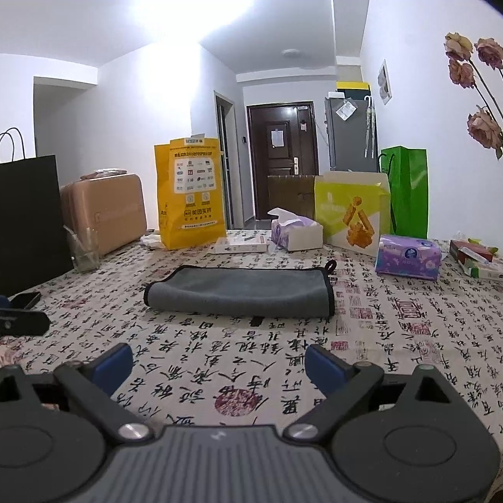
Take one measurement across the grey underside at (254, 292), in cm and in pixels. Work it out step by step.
Physical size ≈ 27.5 cm
Opposite edges: (148, 291), (328, 294)
Apparent size = √((328 - 148)² + (294 - 291)²) = 180 px
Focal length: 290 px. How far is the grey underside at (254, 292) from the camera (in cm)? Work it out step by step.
Distance = focal length × physical size / apparent size = 290 × 27.5 / 180 = 44.3 cm
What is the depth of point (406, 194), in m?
0.578
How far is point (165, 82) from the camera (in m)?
2.709
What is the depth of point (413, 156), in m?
0.542
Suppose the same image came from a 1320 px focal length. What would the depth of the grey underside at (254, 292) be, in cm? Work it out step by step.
Distance = focal length × physical size / apparent size = 1320 × 27.5 / 180 = 201.7 cm
